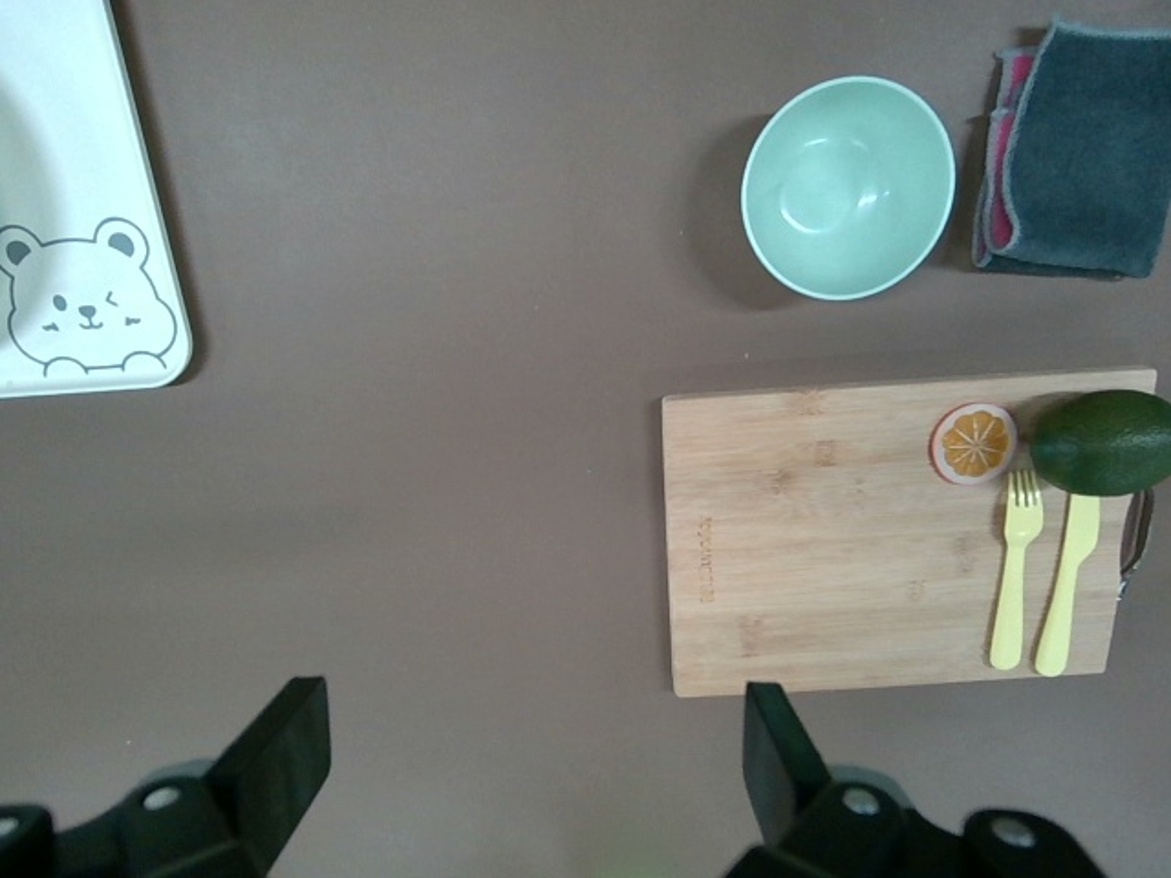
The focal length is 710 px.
Across, is the green bowl bigger than 80 millimetres? Answer yes or no.
=> yes
The cloth is how far from the camera in millimetres?
=> 423 millimetres
Estimate the camera's range to the green bowl. I need it in millimetres.
=> 437 millimetres
